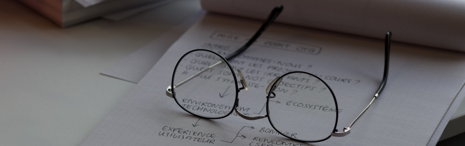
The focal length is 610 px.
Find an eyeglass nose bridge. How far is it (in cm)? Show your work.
Pixel: (245, 115)
Edge pixels: (235, 107), (266, 117)
Apparent size = √((266 - 235)² + (117 - 107)²) = 33 px
Real size ≈ 2.1 cm
Distance from the camera = focal length · real size / apparent size = 610 · 2.1 / 33 = 38.8 cm
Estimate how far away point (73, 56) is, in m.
0.461
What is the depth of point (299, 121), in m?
0.399
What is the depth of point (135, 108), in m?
0.402
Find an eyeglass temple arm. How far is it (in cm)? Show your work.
Pixel: (238, 51)
Edge pixels: (168, 96), (282, 10)
Apparent size = √((282 - 168)² + (96 - 10)²) = 143 px
Real size ≈ 11.5 cm
Distance from the camera = focal length · real size / apparent size = 610 · 11.5 / 143 = 49.1 cm
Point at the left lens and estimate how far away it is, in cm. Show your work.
Pixel: (303, 107)
Edge pixels: (277, 79), (329, 136)
Apparent size = √((329 - 277)² + (136 - 79)²) = 77 px
Real size ≈ 5.2 cm
Distance from the camera = focal length · real size / apparent size = 610 · 5.2 / 77 = 41.2 cm
